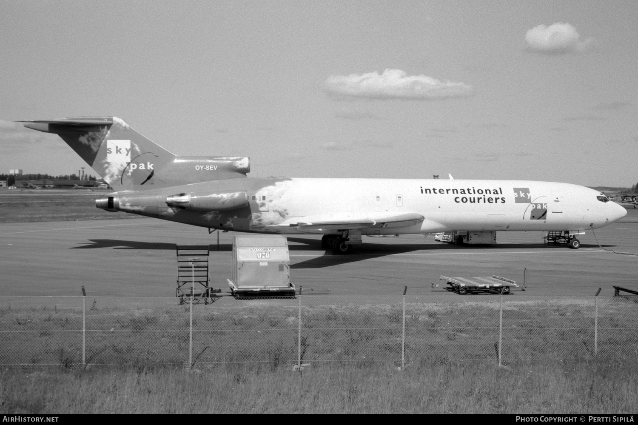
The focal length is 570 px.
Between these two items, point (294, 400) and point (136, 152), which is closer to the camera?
point (294, 400)

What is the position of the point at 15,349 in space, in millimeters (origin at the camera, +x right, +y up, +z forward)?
(-7108, -3202, 13484)

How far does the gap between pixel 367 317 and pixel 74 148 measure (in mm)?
22672

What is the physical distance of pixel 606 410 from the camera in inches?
426

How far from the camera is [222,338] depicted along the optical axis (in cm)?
1472

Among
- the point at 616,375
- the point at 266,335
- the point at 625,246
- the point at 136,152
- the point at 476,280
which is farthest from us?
the point at 625,246

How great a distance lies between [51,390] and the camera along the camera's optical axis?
1092 cm

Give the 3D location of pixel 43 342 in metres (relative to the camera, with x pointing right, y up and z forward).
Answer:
(-6.70, -3.16, 13.98)

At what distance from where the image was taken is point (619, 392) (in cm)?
1160

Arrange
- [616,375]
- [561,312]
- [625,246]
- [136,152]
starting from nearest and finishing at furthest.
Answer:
1. [616,375]
2. [561,312]
3. [136,152]
4. [625,246]

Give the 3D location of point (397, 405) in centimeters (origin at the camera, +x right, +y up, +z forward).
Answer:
(149, -364, 1084)

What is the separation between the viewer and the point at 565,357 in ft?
45.8

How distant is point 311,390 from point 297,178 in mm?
23042

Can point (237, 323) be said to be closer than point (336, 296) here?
Yes

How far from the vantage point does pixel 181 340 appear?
571 inches

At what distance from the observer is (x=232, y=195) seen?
104 ft

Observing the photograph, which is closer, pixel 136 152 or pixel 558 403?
pixel 558 403

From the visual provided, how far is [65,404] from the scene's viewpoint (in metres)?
10.4

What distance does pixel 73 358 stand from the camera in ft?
42.3

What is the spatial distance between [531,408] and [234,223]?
23541 mm

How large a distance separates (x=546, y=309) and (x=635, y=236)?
109ft

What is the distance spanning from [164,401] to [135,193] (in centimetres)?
2298

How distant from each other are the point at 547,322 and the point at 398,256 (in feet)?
50.8
